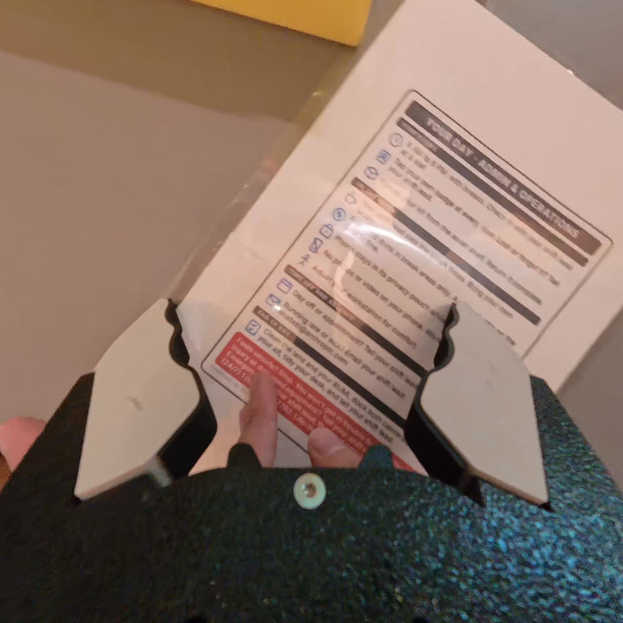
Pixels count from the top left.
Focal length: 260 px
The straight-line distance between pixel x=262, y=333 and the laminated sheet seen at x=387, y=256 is 75mm.
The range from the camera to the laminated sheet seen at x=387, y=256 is 132mm.
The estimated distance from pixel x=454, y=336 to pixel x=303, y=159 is 109mm.
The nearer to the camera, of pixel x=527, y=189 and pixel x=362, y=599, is pixel x=362, y=599.
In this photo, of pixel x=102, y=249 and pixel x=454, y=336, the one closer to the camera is pixel x=454, y=336.
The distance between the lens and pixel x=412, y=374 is 132mm.
